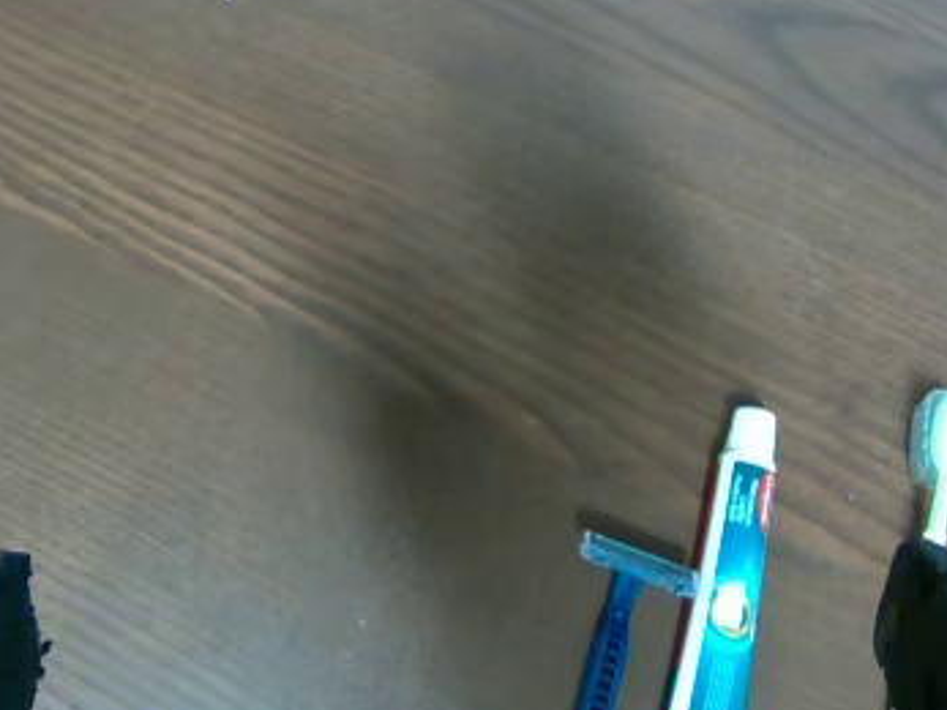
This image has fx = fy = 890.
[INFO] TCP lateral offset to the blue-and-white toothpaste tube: 0.110 meters right
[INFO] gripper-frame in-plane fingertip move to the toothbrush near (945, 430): 0.198 meters right; 0.132 meters down
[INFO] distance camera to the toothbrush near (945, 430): 0.346 meters
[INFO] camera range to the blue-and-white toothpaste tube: 0.322 meters
